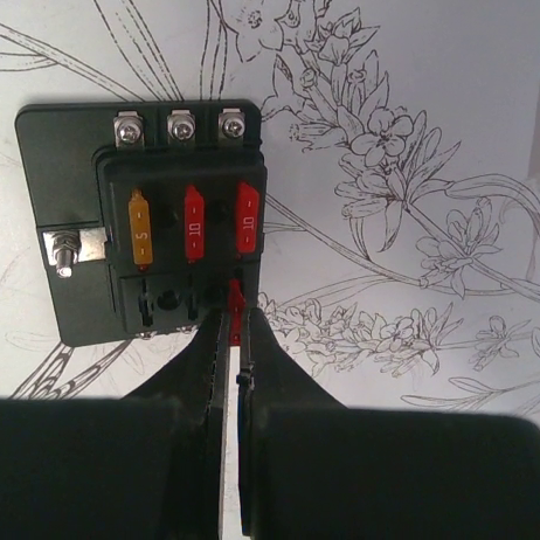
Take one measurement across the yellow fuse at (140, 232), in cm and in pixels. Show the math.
True span ~ 2.3 cm
Endpoints: (137, 189), (144, 266)
Span in pixels = sqrt((144 - 137)**2 + (266 - 189)**2) = 77 px
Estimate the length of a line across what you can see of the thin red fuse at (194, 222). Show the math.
True span ~ 2.3 cm
Endpoints: (194, 186), (194, 262)
Span in pixels = 262 - 186 = 76 px
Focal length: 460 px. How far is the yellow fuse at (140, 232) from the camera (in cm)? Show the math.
Depth = focal length * true span / span in pixels = 460 * 2.3 / 77 = 13.7 cm
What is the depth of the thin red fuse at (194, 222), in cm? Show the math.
Depth = focal length * true span / span in pixels = 460 * 2.3 / 76 = 13.9 cm
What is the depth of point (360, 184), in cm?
17.0
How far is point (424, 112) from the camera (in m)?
0.16
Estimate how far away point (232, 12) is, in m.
0.13
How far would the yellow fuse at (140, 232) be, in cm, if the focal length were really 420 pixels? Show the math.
Depth = focal length * true span / span in pixels = 420 * 2.3 / 77 = 12.5 cm
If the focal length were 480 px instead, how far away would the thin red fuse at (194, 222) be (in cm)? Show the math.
Depth = focal length * true span / span in pixels = 480 * 2.3 / 76 = 14.5 cm
